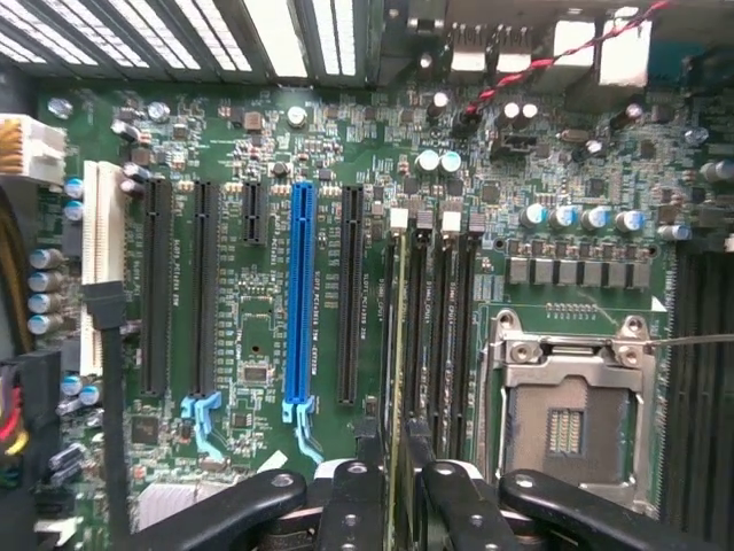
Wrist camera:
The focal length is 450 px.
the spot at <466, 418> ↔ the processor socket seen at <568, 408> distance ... 4.5cm.
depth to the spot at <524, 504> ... 9.3cm.
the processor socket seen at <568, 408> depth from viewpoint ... 19.4cm.
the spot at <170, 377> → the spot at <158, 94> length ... 12.2cm.
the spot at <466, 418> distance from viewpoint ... 19.3cm.
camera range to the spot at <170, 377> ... 19.6cm.
